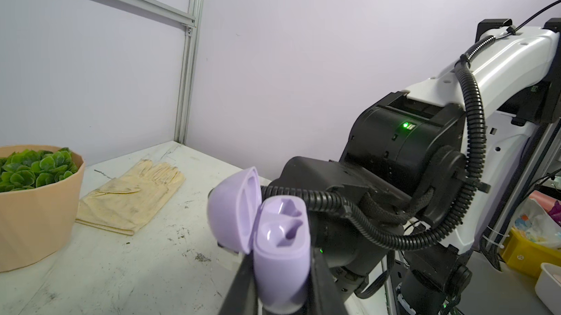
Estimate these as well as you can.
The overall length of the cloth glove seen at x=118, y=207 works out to 9 inches.
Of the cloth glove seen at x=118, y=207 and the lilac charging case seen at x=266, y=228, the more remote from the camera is the cloth glove.
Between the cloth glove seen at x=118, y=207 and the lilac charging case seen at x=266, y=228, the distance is 20 inches.
